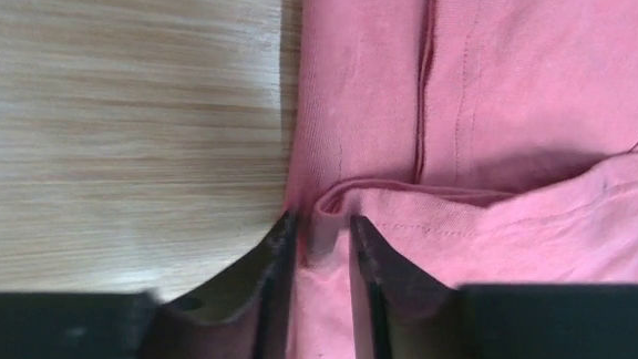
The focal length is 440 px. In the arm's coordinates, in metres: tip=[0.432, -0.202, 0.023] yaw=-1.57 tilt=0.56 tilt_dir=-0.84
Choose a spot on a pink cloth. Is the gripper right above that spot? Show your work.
Pink cloth: pixel (494, 85)
Spot straight below the gripper: (324, 221)
Error right in the image: about 0.069 m
Error up in the image: about 0.038 m
Image right, in the arm's axes = (cos(yaw), sin(yaw)) = (cos(-1.57), sin(-1.57)) = (0.001, -1.000)
Image up, in the arm's axes = (-sin(yaw), cos(yaw)) = (1.000, 0.001)
Move = error right * image right + error up * image up = 0.069 * (0.001, -1.000) + 0.038 * (1.000, 0.001) = (0.038, -0.069) m
New position = tip + move = (0.432, -0.202) + (0.038, -0.069) = (0.470, -0.271) m
Distance to move = sqrt(0.038^2 + (-0.069)^2) = 0.079 m
Lined up (within 0.02 m)? 0.079 >= 0.02, so no
